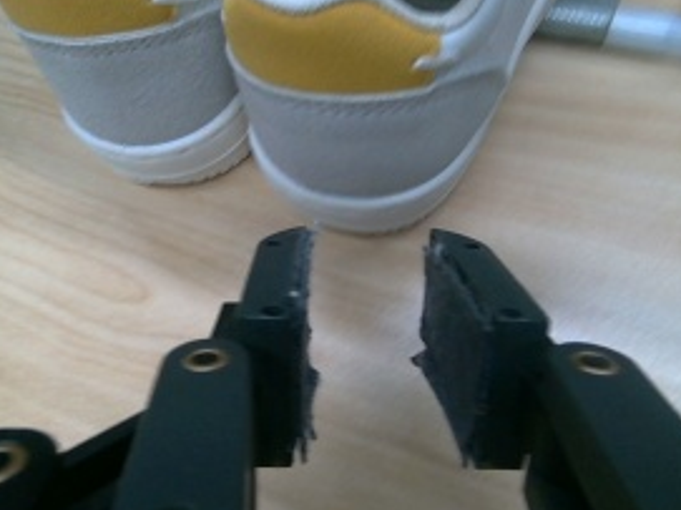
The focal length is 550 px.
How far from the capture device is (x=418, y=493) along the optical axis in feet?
0.386

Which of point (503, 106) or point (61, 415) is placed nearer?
point (61, 415)

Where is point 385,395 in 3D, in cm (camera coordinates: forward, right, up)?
(12.8, 1.0, -3.3)

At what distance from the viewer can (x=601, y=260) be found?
13.9 centimetres

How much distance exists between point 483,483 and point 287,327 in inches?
2.67

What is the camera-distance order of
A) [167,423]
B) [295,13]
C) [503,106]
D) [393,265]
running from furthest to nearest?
[503,106] → [393,265] → [295,13] → [167,423]

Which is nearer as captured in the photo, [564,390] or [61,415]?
[564,390]

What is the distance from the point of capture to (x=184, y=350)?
0.074m

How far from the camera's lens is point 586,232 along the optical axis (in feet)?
0.468

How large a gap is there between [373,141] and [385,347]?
0.163 feet

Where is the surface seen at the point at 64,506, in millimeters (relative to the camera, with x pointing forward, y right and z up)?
(62, -32, -29)

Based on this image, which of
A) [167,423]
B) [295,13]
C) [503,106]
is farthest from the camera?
[503,106]

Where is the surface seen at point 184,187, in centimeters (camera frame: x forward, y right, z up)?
(16.0, -4.6, 2.0)

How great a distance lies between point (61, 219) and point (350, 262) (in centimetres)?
8.8

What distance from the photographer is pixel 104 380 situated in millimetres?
136

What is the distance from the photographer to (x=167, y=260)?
0.491 feet

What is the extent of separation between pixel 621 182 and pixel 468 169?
0.040m

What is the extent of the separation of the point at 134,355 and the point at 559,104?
0.138 metres

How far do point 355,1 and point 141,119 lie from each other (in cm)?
6.5

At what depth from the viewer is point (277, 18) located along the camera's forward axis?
100 millimetres

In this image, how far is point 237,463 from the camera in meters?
0.056

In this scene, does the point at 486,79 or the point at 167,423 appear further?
the point at 486,79

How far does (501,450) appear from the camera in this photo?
74 millimetres
